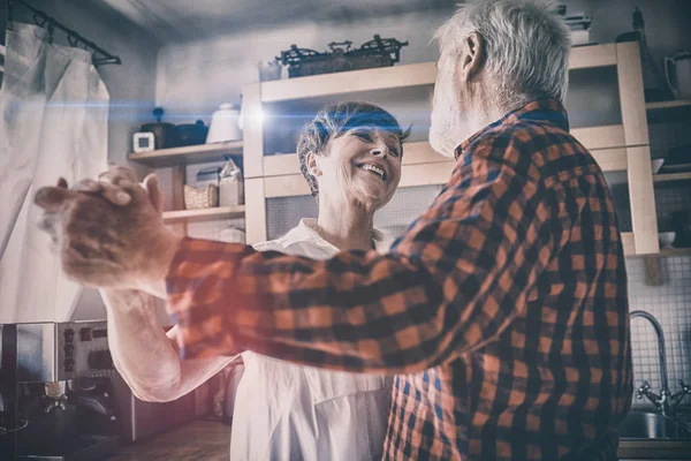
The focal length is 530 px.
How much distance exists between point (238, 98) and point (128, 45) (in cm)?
69

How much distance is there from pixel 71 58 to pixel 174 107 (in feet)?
2.89

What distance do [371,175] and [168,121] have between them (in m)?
2.31

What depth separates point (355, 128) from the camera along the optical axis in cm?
139

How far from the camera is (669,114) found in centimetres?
244

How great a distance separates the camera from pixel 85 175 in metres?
2.47

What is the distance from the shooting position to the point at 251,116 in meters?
2.64

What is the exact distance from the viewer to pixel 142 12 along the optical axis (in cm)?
287

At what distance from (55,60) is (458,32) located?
2.13 meters

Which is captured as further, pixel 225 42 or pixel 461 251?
pixel 225 42

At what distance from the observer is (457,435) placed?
26.3 inches

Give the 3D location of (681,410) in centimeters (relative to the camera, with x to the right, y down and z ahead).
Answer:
(150, 80, 236)

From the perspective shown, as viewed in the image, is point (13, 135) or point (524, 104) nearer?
point (524, 104)

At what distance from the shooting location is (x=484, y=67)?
771 mm

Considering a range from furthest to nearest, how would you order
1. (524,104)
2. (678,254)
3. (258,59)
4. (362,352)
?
1. (258,59)
2. (678,254)
3. (524,104)
4. (362,352)

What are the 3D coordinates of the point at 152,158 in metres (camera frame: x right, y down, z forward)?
(-1.09, -0.41, 2.99)

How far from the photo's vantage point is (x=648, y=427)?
88.8 inches

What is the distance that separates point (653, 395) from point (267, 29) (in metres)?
2.74

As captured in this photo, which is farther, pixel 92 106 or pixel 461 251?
pixel 92 106

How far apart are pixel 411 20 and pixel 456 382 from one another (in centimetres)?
270

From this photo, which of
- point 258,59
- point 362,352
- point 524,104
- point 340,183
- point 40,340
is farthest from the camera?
point 258,59

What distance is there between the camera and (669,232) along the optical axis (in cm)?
242

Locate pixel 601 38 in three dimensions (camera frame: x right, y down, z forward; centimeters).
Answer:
(134, -100, 276)
